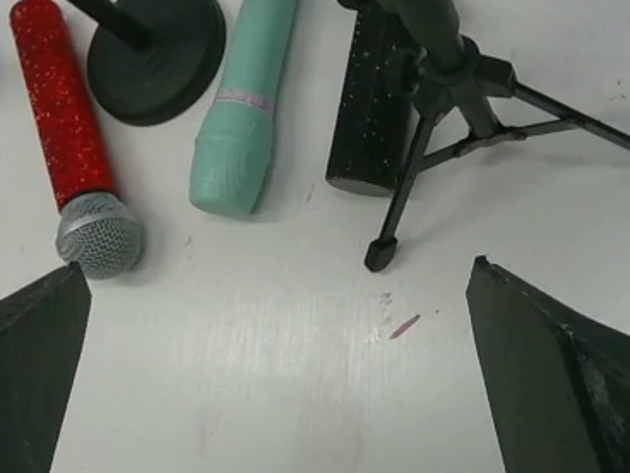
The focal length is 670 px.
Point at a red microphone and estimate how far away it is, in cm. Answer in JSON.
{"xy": [100, 235], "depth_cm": 39.9}
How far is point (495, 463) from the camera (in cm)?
31.7
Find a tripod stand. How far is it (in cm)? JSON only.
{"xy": [449, 76], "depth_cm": 27.4}
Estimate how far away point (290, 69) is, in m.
0.428
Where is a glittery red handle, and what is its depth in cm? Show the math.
Location: (72, 144)
Edge pixels: (33, 106), (86, 92)
Apparent size = √((86 − 33)² + (106 − 92)²) = 55 px
Real size ≈ 3.8 cm
Distance = focal length × real size / apparent size = 670 × 3.8 / 55 = 46.3 cm
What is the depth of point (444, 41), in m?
0.249
